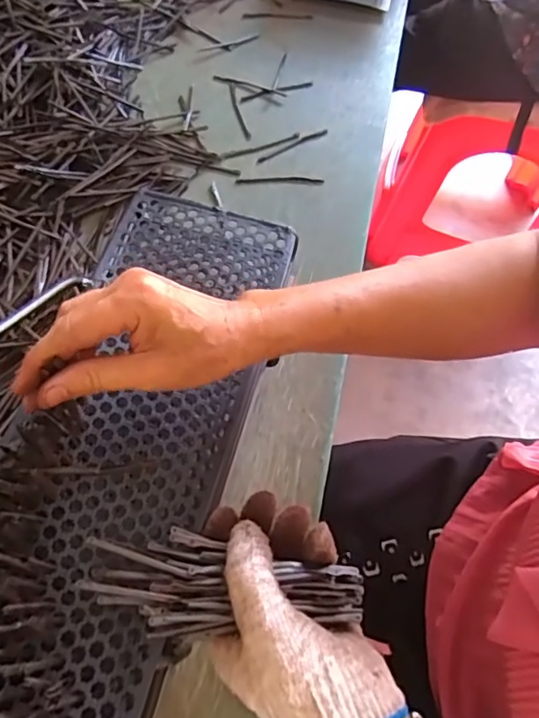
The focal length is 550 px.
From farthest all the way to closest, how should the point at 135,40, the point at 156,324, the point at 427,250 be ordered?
the point at 427,250, the point at 135,40, the point at 156,324

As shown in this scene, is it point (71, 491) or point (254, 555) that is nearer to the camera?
point (254, 555)

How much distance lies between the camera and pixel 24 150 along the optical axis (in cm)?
52.9

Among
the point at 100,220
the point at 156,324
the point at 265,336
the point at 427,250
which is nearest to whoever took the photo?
the point at 156,324

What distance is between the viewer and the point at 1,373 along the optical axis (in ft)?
1.519

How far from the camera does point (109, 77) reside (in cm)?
62.9

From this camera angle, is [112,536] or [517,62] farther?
[517,62]

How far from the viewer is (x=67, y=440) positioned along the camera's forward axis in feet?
1.207

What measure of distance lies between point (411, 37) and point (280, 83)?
0.336 meters

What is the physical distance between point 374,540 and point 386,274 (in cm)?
23.6

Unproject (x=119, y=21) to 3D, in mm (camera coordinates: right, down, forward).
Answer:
(-197, -445, 674)

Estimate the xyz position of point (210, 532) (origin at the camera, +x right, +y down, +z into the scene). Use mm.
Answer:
(-35, 100, 344)

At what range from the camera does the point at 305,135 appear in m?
0.619

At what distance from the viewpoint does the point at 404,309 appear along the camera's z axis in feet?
1.149

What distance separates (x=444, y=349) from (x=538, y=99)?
70.5 centimetres

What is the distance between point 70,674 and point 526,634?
239mm

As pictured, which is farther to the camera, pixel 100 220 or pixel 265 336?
pixel 100 220

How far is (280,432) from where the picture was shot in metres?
0.472

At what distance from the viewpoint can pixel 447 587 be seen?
1.378 feet

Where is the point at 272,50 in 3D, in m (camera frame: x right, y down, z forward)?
(0.003, -0.413, 0.690)

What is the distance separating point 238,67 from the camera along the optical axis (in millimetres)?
665

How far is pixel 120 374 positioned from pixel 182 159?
370 mm

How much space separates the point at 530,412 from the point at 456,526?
838mm
